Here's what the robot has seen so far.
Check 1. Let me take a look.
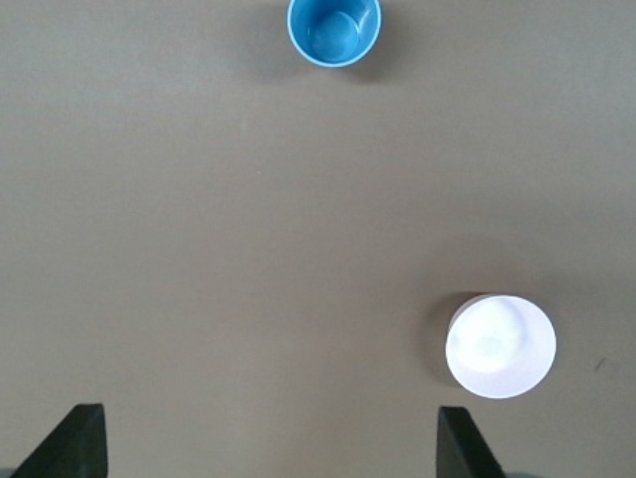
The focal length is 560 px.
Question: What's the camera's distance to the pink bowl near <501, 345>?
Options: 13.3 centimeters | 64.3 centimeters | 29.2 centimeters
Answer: 64.3 centimeters

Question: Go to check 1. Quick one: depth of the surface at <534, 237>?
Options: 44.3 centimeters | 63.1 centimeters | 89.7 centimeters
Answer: 63.1 centimeters

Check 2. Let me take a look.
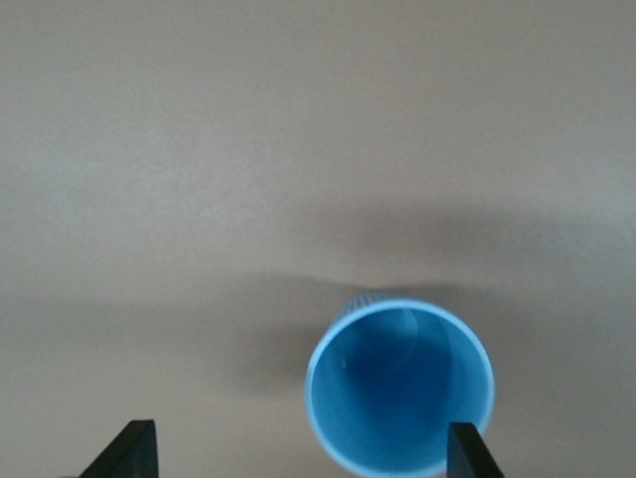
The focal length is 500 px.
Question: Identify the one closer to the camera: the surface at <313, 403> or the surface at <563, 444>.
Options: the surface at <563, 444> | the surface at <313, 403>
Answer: the surface at <313, 403>

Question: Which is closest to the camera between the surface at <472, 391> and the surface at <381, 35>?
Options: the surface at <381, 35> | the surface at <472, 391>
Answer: the surface at <472, 391>

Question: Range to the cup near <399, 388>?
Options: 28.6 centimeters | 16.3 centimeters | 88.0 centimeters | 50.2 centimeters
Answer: 28.6 centimeters

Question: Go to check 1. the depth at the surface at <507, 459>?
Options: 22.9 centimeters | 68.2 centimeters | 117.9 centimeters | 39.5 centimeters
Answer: 68.2 centimeters

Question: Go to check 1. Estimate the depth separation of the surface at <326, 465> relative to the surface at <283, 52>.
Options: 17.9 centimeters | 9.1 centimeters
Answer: 9.1 centimeters

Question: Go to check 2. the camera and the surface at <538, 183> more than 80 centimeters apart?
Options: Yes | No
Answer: No

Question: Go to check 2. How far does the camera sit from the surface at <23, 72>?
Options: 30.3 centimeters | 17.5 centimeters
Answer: 30.3 centimeters

